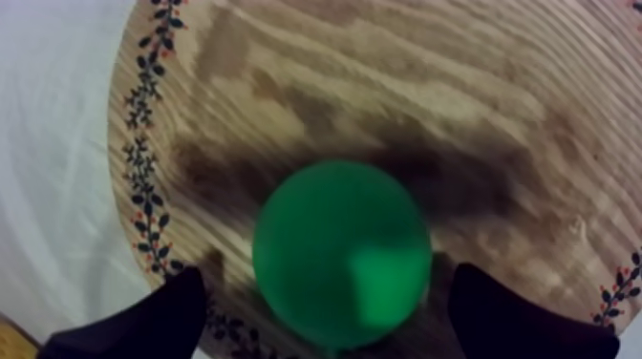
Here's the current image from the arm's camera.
Input: the depth at the round wooden board at (x=383, y=95)? Use mm. Roughly is fine.
Output: 170 millimeters
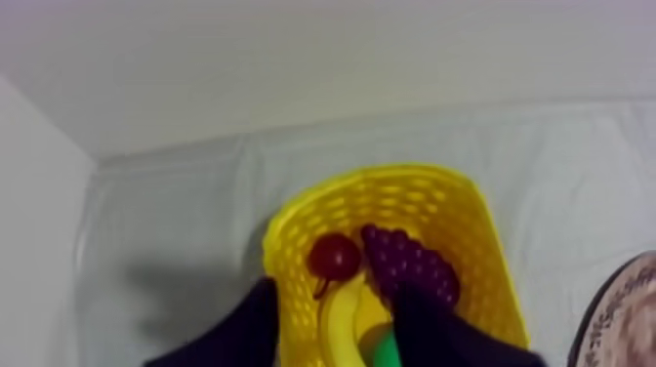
Input: the depth at the plain pale wall at (x=293, y=59)? Use mm. Roughly is fine.
Output: 388 millimeters
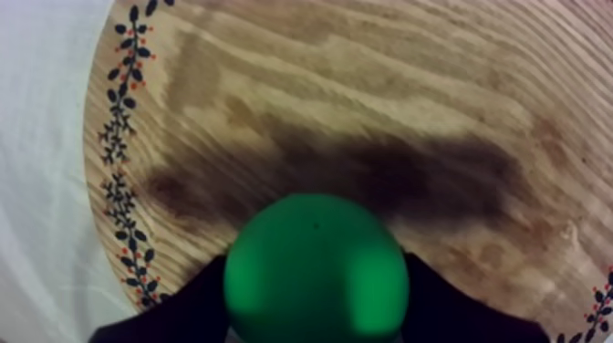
Input: the depth at the surface at (x=463, y=119)? Use mm. Roughly is fine.
Output: 147 millimeters
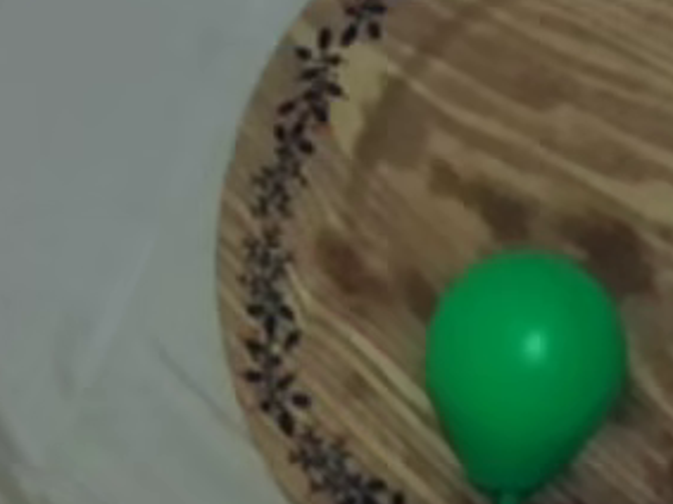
Input: the depth at the surface at (x=619, y=53)? Use mm. Roughly is fine.
Output: 355 millimeters
